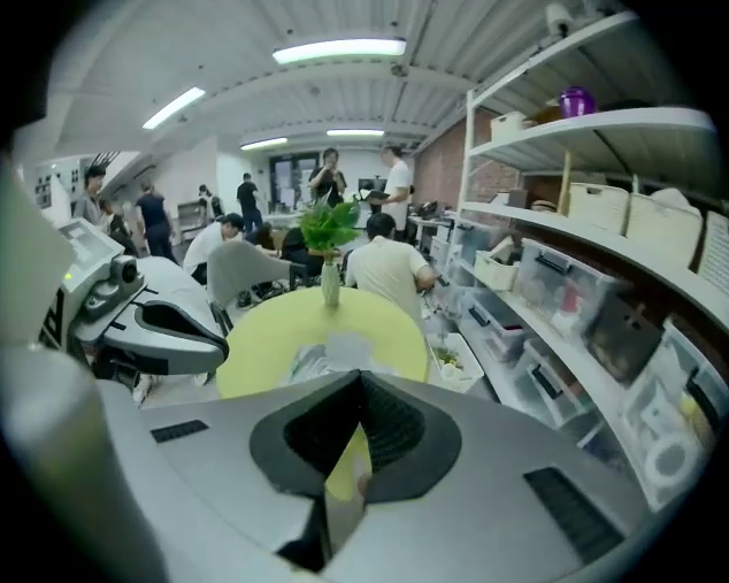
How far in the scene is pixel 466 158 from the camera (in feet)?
3.545

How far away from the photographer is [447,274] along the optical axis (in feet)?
4.999

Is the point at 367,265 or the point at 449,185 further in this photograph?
the point at 449,185

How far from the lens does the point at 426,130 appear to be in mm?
3097

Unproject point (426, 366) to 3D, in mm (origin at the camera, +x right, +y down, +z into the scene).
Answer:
(137, 168, 357)

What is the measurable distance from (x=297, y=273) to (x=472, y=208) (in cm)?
136.4

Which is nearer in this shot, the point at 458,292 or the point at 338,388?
the point at 338,388

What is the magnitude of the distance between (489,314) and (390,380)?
1025mm

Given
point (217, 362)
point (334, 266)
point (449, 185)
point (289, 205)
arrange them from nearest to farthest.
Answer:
1. point (217, 362)
2. point (334, 266)
3. point (449, 185)
4. point (289, 205)

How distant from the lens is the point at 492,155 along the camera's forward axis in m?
0.935

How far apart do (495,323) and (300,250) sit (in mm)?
2069

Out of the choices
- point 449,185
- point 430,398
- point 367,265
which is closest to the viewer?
point 430,398

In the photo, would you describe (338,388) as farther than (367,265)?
No

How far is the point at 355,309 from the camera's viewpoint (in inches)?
21.14

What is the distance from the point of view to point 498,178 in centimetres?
151.9

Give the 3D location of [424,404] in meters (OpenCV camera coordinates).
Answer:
(0.025, 0.048, 0.063)

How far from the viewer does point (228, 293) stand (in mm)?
789

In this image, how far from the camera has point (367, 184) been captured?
451.9 centimetres

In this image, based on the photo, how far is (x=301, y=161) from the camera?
14.128 feet

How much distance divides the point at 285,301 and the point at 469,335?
1.165m

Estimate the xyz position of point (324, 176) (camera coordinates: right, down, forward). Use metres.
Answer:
(-0.551, -1.587, 2.084)

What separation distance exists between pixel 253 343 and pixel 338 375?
39.9cm

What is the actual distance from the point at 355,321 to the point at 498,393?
35.01 inches
